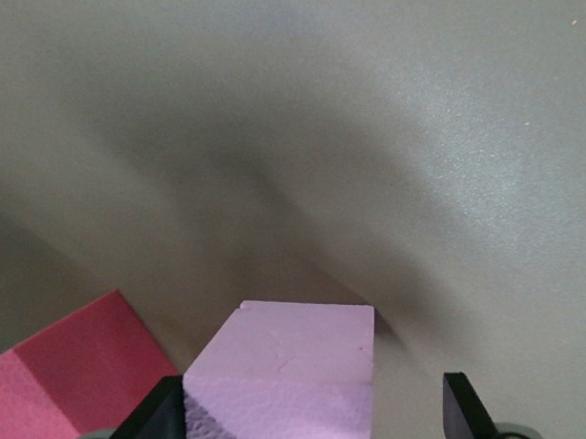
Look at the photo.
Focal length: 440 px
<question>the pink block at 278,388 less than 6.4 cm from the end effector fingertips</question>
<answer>Yes</answer>
